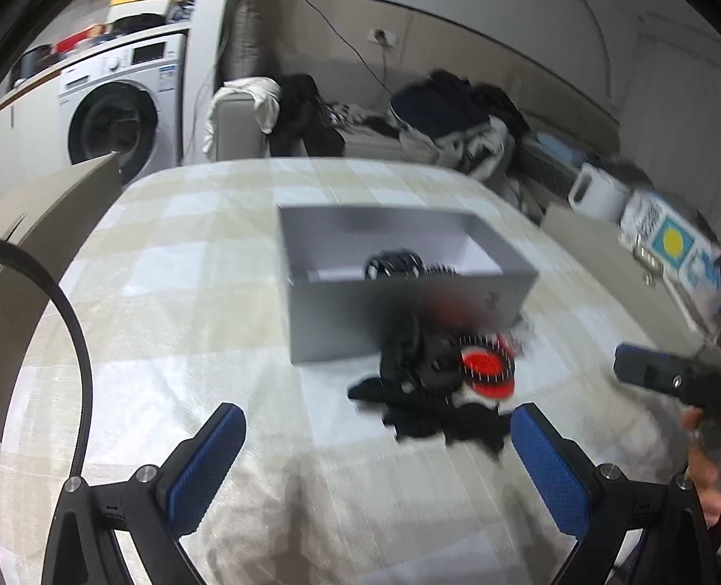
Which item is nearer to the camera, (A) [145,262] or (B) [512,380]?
(B) [512,380]

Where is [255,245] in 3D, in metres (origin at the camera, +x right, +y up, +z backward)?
(-0.104, 0.048, -0.295)

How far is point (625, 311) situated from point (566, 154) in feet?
6.415

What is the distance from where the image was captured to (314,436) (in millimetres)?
156

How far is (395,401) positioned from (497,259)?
0.540 ft

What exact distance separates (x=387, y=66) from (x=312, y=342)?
1.952m

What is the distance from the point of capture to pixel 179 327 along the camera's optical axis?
0.657ft

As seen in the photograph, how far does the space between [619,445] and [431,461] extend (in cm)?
17.0

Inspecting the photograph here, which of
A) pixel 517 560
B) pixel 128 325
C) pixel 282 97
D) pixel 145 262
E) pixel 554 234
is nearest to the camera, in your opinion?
pixel 517 560

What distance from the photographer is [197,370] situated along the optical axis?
175mm

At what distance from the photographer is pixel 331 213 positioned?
23.9cm

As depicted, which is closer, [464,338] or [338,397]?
[338,397]

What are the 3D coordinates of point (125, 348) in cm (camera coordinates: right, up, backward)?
(-17.1, -3.6, -17.5)

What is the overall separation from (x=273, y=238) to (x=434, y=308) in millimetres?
189

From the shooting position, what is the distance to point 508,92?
5.844 feet

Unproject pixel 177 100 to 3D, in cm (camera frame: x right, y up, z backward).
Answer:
(-74.4, 79.0, -92.2)

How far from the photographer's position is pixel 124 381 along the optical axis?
0.511 feet

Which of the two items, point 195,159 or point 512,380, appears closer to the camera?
point 512,380

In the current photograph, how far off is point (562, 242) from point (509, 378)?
382mm

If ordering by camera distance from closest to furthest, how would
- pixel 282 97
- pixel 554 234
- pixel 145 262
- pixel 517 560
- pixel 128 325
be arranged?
pixel 517 560 < pixel 128 325 < pixel 145 262 < pixel 554 234 < pixel 282 97

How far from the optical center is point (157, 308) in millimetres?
210

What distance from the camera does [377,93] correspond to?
4.649ft

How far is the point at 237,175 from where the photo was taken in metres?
0.452
